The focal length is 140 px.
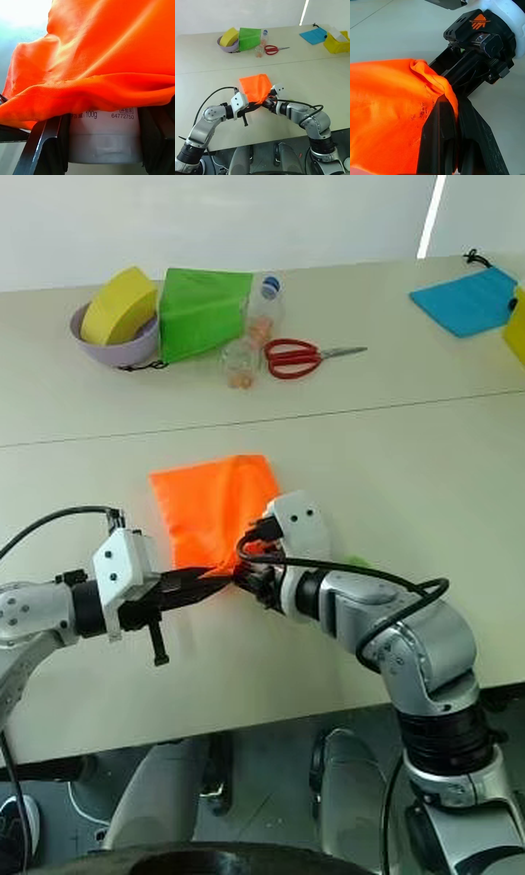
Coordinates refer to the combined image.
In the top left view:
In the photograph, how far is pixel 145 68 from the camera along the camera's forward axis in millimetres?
62

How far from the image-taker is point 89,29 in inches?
3.18

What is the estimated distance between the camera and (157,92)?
2.38 inches

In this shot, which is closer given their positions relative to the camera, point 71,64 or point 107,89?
point 107,89

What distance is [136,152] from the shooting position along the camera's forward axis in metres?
0.07

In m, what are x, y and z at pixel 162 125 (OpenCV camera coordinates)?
(0.032, 0.016, 0.061)

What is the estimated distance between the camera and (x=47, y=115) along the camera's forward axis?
0.06m

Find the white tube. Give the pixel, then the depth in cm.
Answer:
(104, 138), 6.7 cm

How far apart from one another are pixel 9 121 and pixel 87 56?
0.163 ft

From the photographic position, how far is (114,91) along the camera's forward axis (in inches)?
2.30

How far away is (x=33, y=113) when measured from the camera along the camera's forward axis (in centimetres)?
6.0

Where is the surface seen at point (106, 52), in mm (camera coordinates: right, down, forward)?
(10, -18, 72)

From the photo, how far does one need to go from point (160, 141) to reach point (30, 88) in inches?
2.26

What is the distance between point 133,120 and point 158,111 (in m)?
0.01

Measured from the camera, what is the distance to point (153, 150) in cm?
6.3

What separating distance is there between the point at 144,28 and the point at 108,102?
0.04m
